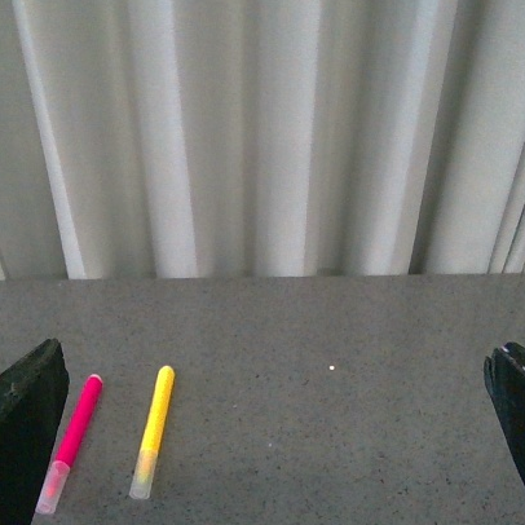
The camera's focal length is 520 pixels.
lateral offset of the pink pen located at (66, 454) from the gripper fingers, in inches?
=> left 5.4 in
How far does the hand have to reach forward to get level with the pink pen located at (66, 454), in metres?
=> approx. 0.193 m
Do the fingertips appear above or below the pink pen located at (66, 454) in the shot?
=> above
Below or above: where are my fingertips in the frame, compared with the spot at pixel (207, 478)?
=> above
